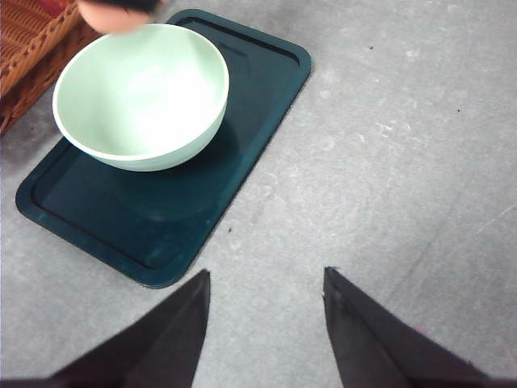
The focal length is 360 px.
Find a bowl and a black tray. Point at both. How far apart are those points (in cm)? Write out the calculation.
Bowl: pixel (140, 97), depth ~ 33.2 cm
Black tray: pixel (144, 222), depth ~ 29.7 cm
Offset in the image plane ~ 11.2 cm
Depth offset = 33.2 - 29.7 = 3.5 cm
Straight-line distance = sqrt(offset in the image plane**2 + depth offset**2) = sqrt(11.2**2 + 3.5**2) = 11.7 cm
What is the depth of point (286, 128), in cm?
33.6
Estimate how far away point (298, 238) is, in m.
0.291
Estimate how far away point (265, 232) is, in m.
0.294
